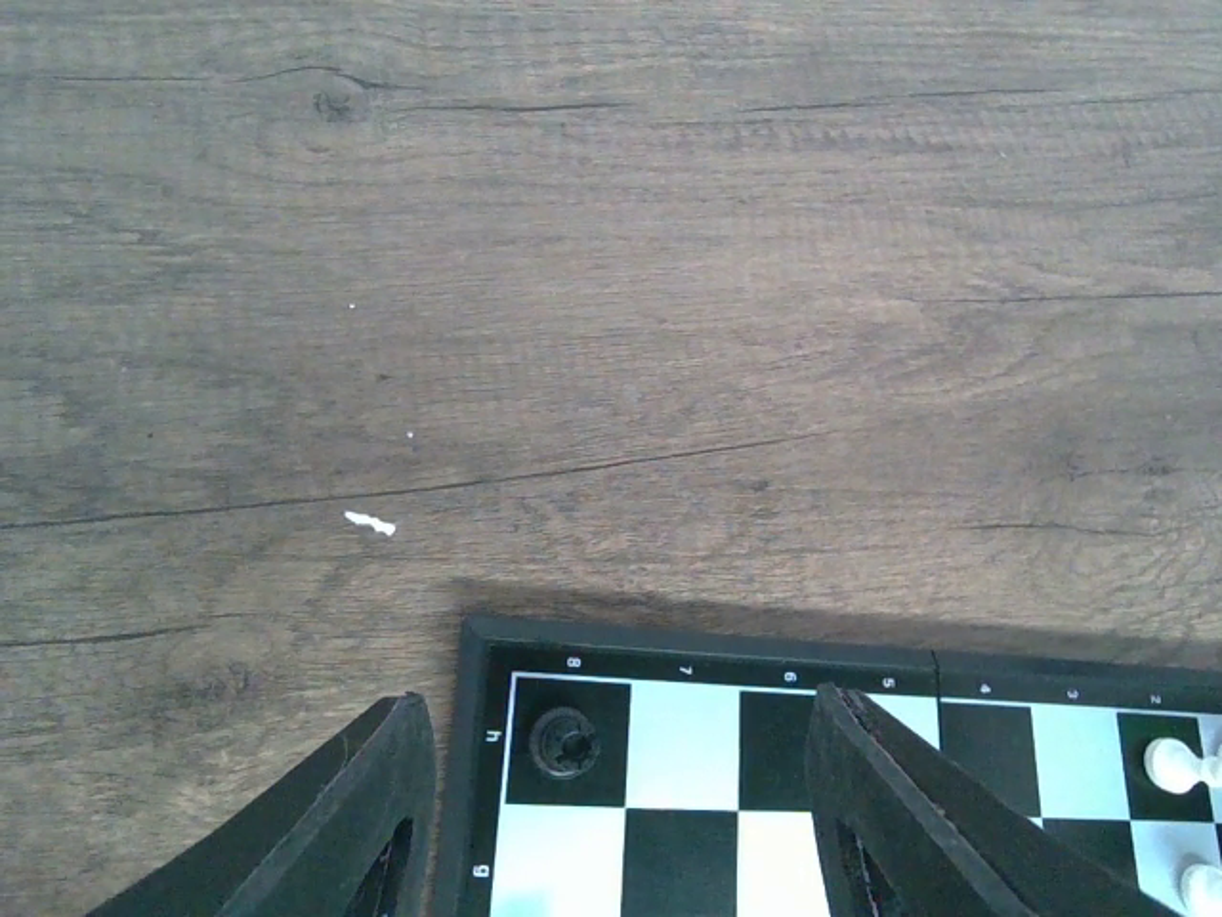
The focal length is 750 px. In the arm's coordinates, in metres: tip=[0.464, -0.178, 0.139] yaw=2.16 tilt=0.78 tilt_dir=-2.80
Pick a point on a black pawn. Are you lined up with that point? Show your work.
Black pawn: at (562, 736)
Spot straight below the gripper: (529, 722)
Error right in the picture ≈ 0.009 m
Error up in the picture ≈ -0.003 m
Picture right, in the arm's axes = (cos(yaw), sin(yaw)) = (cos(2.16), sin(2.16)) = (-0.556, 0.831)
Picture up, in the arm's axes = (-sin(yaw), cos(yaw)) = (-0.831, -0.556)
Move = error right × picture right + error up × picture up = 0.009 × (-0.556, 0.831) + (-0.003) × (-0.831, -0.556) = (-0.003, 0.009) m
Target = tip + move = (0.464, -0.178) + (-0.003, 0.009) = (0.461, -0.169) m
Distance to move = √((-0.003)² + 0.009²) = 0.009 m
Lined up (within 0.02 m)? 0.009 < 0.02, so yes
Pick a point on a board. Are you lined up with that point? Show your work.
Board: at (684, 822)
Spot straight below the gripper: (529, 722)
Error right in the picture ≈ 0.042 m
Error up in the picture ≈ -0.026 m
Picture right, in the arm's axes = (cos(yaw), sin(yaw)) = (cos(2.16), sin(2.16)) = (-0.556, 0.831)
Picture up, in the arm's axes = (-sin(yaw), cos(yaw)) = (-0.831, -0.556)
Move = error right × picture right + error up × picture up = 0.042 × (-0.556, 0.831) + (-0.026) × (-0.831, -0.556) = (-0.002, 0.049) m
Target = tip + move = (0.464, -0.178) + (-0.002, 0.049) = (0.462, -0.129) m
Distance to move = √((-0.002)² + 0.049²) = 0.049 m
Lined up (within 0.02 m)? 0.049 ≥ 0.02, so no
